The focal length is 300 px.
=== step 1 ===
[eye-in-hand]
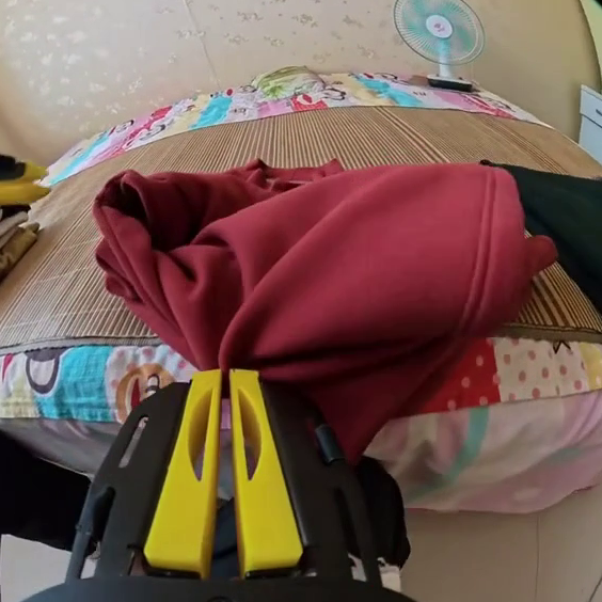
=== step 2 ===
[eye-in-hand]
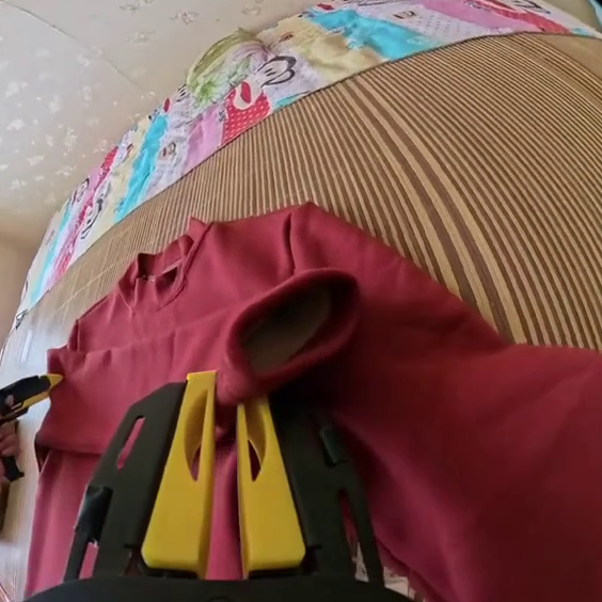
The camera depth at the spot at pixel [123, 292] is 18.7 inches.
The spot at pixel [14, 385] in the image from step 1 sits 10.6 inches from the camera.
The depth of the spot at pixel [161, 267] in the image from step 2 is 18.1 inches.
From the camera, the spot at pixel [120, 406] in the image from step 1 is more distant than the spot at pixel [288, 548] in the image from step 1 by 7.7 inches.
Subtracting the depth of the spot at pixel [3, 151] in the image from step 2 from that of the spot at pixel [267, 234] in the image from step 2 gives -28.3 inches.
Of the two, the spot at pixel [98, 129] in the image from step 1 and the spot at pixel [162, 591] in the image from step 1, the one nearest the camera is the spot at pixel [162, 591] in the image from step 1.
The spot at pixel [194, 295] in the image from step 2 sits 14.7 inches from the camera.
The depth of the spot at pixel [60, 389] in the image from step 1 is 10.2 inches.
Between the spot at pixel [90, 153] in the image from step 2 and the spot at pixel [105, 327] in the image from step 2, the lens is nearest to the spot at pixel [105, 327] in the image from step 2.
